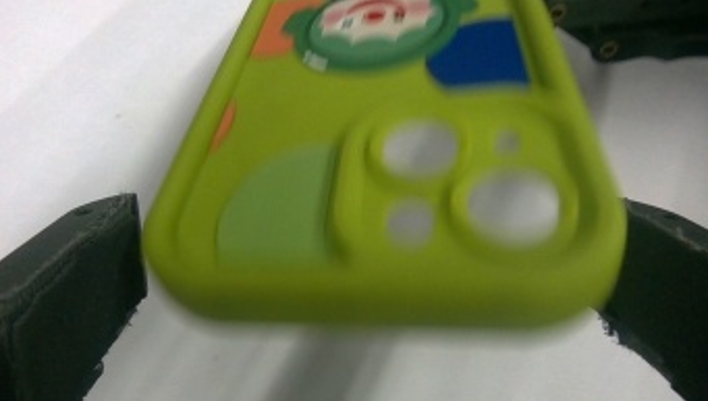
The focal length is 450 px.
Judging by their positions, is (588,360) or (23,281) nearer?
(23,281)

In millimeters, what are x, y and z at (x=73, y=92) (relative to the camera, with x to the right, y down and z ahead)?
(-114, -44, 173)

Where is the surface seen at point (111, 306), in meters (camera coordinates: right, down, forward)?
(-0.041, 0.018, 0.073)

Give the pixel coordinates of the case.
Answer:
(393, 163)

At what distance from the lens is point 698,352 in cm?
7.2

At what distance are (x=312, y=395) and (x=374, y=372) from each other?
0.022 m

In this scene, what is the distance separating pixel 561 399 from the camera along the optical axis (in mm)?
166

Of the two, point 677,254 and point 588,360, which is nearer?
point 677,254

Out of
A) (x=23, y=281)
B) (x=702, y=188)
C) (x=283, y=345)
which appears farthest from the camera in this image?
(x=702, y=188)

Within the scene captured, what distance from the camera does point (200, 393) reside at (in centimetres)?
14.1

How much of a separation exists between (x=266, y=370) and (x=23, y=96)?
0.143 metres

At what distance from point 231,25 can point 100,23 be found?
58 mm

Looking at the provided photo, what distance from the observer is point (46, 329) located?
58 mm

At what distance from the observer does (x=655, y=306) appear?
3.03 inches

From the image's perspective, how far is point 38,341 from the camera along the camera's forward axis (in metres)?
0.057

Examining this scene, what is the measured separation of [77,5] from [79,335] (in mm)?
186

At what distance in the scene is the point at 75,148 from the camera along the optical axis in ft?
0.538

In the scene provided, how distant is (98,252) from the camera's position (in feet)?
0.225
